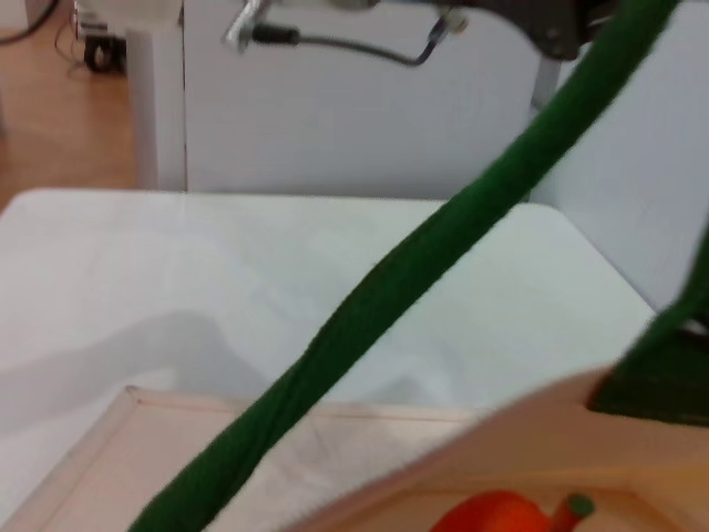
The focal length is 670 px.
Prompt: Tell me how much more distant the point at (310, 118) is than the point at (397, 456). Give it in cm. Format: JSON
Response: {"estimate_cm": 31.6}

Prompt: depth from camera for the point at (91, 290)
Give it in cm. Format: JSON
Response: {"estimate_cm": 51.8}

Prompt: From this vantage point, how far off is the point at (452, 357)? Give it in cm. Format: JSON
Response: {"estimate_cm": 48.5}

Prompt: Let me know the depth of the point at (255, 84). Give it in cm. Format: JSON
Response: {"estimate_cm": 68.2}

